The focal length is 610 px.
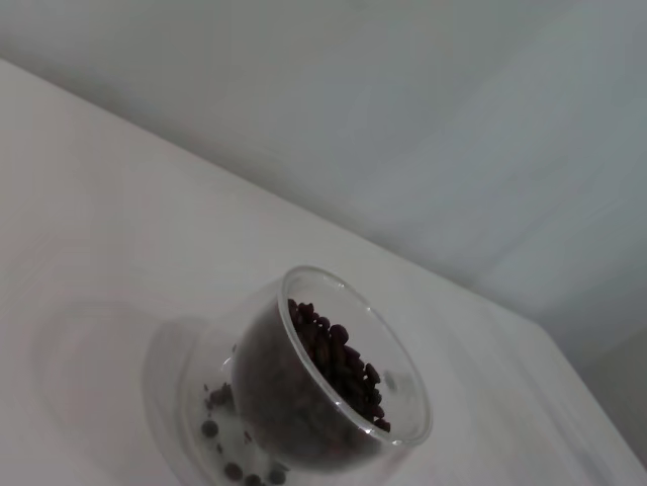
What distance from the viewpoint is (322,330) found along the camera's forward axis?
284 millimetres

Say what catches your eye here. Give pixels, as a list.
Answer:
- glass [404, 410]

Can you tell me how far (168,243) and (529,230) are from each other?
50.8cm

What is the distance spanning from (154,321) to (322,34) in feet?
0.810

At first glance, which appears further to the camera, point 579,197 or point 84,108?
point 579,197

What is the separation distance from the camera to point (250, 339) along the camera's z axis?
0.843ft

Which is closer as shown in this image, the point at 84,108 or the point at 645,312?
the point at 84,108

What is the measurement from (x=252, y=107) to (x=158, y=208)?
5.10 inches

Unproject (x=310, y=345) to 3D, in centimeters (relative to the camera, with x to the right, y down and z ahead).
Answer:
(-0.3, 4.4, 27.3)

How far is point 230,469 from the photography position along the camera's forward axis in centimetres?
26.5

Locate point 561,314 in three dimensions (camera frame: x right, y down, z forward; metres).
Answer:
(0.368, 0.103, 0.934)

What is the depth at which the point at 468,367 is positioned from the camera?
1.913 ft

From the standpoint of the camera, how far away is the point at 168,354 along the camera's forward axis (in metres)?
0.293

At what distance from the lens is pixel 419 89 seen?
0.509 m

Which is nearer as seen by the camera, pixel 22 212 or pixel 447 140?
pixel 22 212

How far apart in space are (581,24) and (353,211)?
25.1 centimetres

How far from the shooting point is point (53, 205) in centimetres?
30.5

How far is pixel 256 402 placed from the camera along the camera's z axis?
0.790ft
